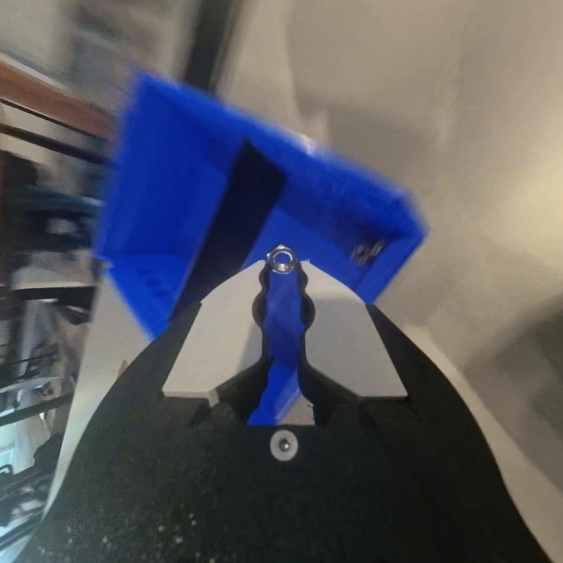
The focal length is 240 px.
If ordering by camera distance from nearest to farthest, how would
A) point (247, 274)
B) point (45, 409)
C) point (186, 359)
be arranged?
point (186, 359) < point (247, 274) < point (45, 409)

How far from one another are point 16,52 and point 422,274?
3882mm

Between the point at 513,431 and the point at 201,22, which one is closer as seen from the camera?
the point at 513,431

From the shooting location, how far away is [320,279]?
0.110 metres

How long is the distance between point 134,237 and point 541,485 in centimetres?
45.0

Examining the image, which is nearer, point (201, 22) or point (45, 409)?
point (201, 22)

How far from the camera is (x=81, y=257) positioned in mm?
2399

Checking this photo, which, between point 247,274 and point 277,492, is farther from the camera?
point 247,274

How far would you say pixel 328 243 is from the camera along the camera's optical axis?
23.9 centimetres

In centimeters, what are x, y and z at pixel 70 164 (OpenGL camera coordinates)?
(-222.8, 123.7, -249.4)

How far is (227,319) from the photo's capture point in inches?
3.45

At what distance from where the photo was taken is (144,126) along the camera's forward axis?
253 mm

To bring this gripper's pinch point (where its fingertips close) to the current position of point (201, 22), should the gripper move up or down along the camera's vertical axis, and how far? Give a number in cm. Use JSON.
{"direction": "up", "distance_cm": 35.4}

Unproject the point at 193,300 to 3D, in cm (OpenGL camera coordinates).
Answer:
(-9.7, -2.1, -26.2)

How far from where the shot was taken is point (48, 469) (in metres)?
2.469

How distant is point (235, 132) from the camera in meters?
0.206

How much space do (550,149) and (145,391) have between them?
0.858ft

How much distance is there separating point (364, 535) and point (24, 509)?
490.1cm

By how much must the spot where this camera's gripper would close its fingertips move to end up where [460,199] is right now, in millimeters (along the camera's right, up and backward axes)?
(138, 54, -38)

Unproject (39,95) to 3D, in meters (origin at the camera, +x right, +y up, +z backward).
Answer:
(-1.580, 1.217, -1.543)

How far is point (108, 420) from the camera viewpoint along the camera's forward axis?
57 mm

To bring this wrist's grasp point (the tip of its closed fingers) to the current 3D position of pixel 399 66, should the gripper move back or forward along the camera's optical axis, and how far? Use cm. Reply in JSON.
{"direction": "forward", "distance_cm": 5.8}

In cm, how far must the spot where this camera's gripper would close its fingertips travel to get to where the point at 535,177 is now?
18.3

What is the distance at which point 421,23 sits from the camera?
192mm

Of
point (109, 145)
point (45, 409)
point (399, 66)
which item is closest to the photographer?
point (399, 66)

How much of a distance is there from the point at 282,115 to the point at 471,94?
17.3 cm
